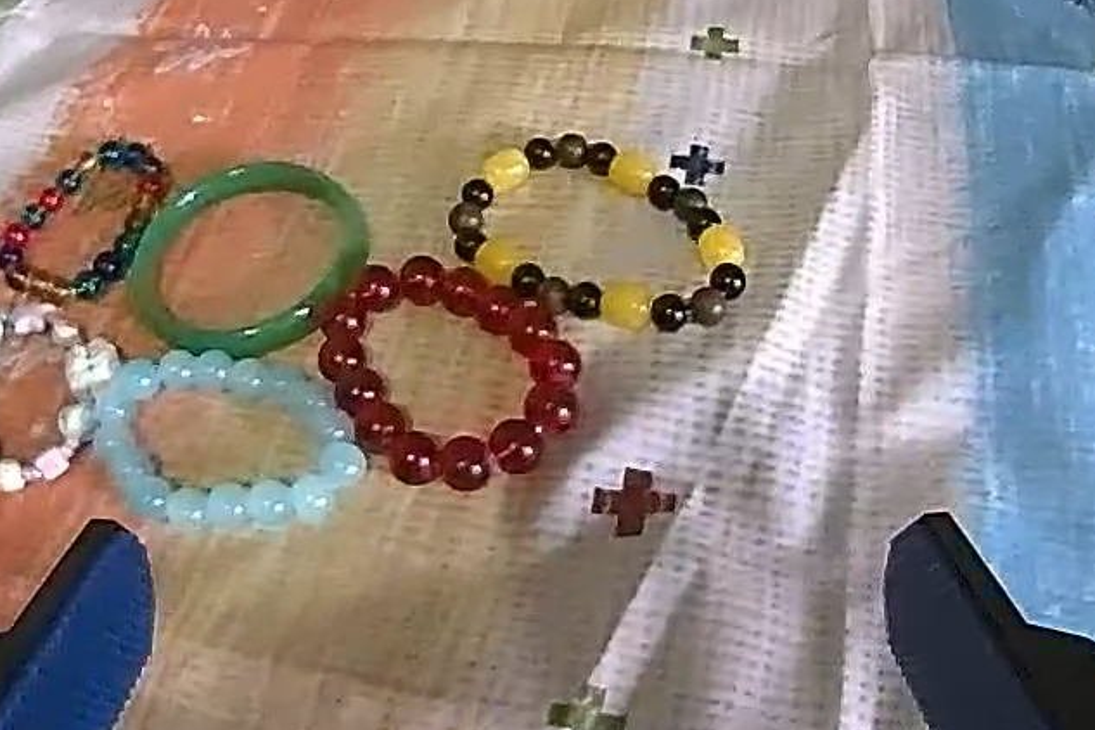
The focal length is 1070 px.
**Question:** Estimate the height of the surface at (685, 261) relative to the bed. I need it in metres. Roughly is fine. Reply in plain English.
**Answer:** The surface at (685, 261) is 0.00m above the bed.

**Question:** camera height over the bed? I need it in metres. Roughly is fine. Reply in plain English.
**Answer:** The camera is 0.22m above the bed.

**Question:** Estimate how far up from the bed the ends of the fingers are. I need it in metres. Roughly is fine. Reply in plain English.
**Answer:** To bring its tips level with the bed, the hand must descend 0.10m.

